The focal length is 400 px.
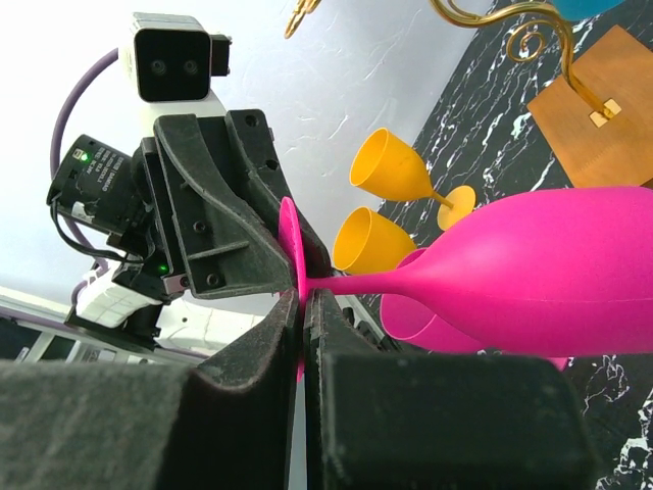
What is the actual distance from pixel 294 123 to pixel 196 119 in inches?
22.15

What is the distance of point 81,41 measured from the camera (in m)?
0.633

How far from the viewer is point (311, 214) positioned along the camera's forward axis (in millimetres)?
826

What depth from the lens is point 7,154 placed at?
66.3 cm

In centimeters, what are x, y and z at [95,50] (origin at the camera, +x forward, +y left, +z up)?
(64.2, 37.5, 32.0)

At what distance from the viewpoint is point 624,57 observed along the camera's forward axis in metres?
0.419

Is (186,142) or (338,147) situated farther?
(338,147)

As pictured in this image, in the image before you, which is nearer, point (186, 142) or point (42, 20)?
point (186, 142)

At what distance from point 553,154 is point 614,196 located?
0.361m

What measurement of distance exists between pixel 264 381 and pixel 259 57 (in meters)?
0.737

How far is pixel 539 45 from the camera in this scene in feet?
1.897

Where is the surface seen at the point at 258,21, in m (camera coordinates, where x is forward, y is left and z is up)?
(0.682, 0.117, 0.388)

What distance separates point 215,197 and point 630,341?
0.603 feet

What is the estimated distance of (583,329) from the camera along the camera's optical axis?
15.0 centimetres

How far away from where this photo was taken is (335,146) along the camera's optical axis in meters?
0.788

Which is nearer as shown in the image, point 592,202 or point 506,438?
point 506,438

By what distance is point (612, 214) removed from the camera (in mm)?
156
